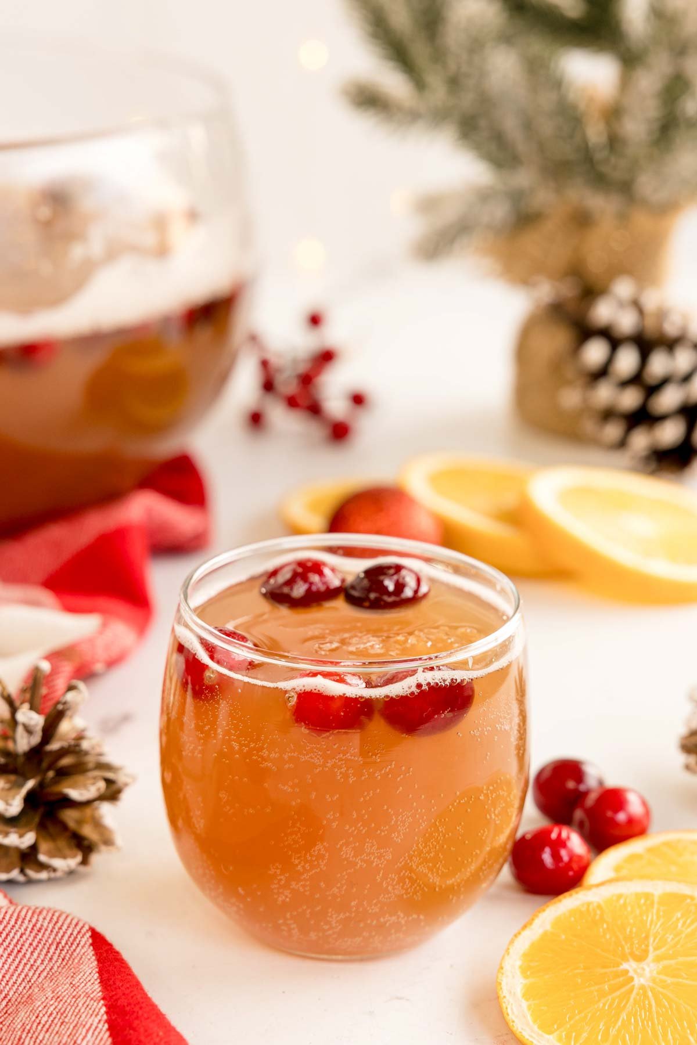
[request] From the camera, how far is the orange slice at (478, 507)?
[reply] Around 629 millimetres.
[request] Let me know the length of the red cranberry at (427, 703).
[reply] Around 19 millimetres.
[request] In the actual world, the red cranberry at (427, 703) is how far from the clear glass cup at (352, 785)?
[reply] Around 23 millimetres.
